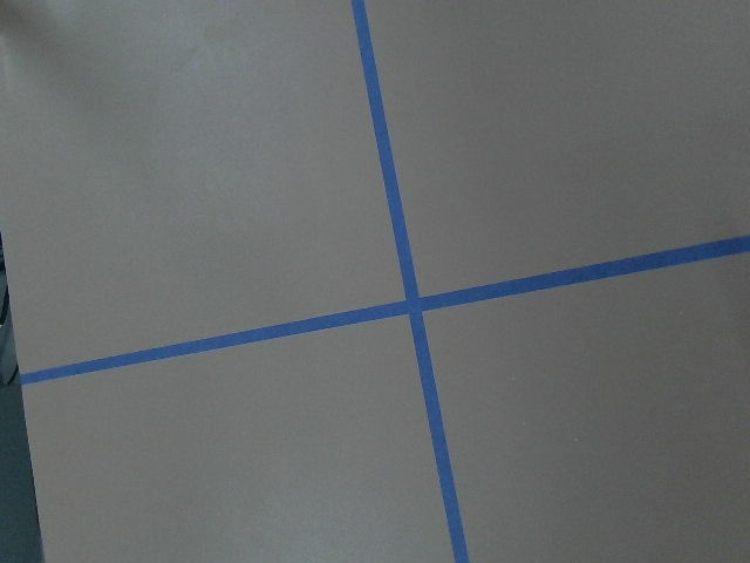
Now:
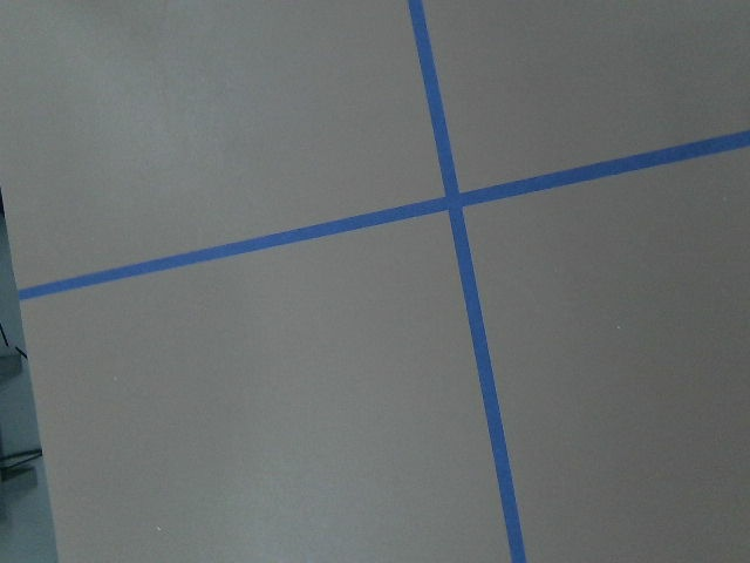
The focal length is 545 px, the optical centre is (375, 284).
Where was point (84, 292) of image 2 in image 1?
[79, 379]
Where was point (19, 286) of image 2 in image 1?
[21, 371]
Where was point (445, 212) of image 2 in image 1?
[406, 316]
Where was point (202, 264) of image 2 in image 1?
[183, 357]
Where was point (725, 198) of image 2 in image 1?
[681, 311]
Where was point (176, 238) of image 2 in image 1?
[160, 331]
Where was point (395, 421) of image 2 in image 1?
[361, 520]
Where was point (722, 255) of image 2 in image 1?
[679, 368]
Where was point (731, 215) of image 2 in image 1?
[688, 328]
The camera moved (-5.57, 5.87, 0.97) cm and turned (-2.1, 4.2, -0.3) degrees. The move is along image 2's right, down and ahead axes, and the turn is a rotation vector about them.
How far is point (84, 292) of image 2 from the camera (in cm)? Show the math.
In image 1: (79, 379)
Lens distortion: small
With the camera's turn undone = (79, 379) rotated by (2.1, -4.2, 0.3) degrees = (26, 361)
Shift in y = 361 - 292 = 69 px
Pixels from centre = 361 - 284 = 77 px
Depth = (focal length * move down - pixels from centre * move ahead) / shift = (545 * 5.87 - 77 * 0.97) / 69 = (3199.15 - 74.69) / 69 = 3124.46 / 69 = 45.3 cm
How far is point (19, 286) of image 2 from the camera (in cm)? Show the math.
In image 1: (21, 371)
Lens distortion: small
With the camera's turn undone = (21, 371) rotated by (2.1, -4.2, 0.3) degrees = (-37, 353)
Shift in y = 353 - 286 = 67 px
Pixels from centre = 353 - 284 = 69 px
Depth = (focal length * move down - pixels from centre * move ahead) / shift = (545 * 5.87 - 69 * 0.97) / 67 = (3199.15 - 66.93) / 67 = 3132.22 / 67 = 46.7 cm
